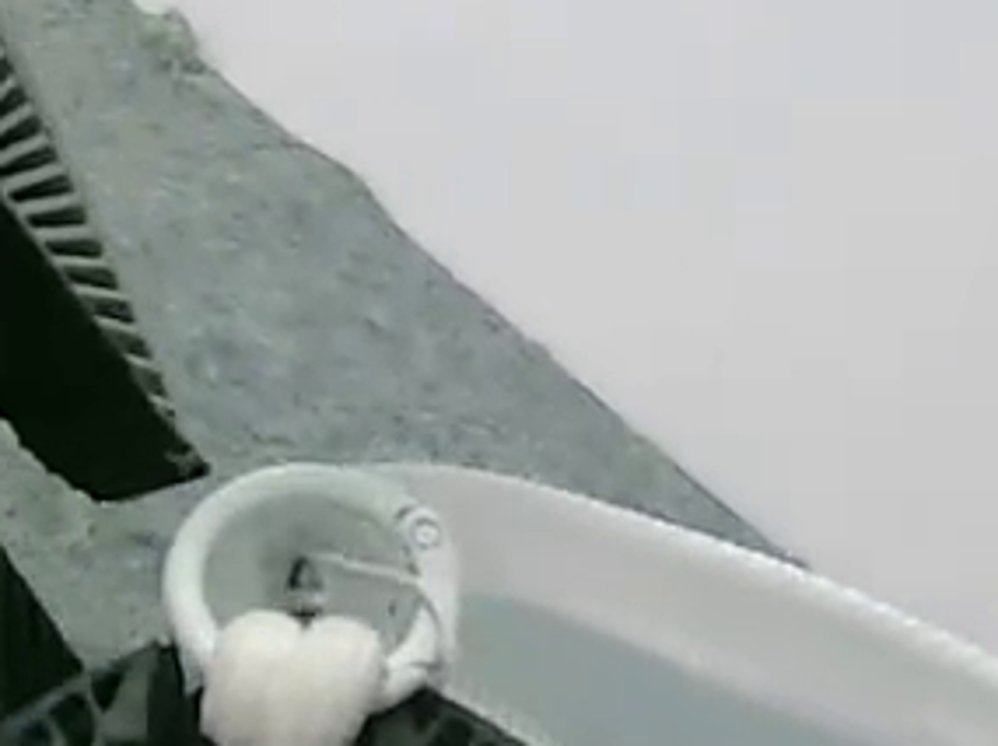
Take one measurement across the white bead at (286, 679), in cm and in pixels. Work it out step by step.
Actual size ~ 1.3 cm
Edge pixels: (229, 628), (354, 740)
Apparent size = sqrt((354 - 229)**2 + (740 - 628)**2) = 168 px
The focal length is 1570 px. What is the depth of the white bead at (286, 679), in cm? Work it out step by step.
Distance from the camera = focal length * actual size / apparent size = 1570 * 1.3 / 168 = 12.1 cm
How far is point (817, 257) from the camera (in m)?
0.538
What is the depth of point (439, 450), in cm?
49.4
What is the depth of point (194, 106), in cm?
59.6
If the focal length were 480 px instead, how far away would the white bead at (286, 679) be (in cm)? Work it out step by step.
Distance from the camera = focal length * actual size / apparent size = 480 * 1.3 / 168 = 3.7 cm
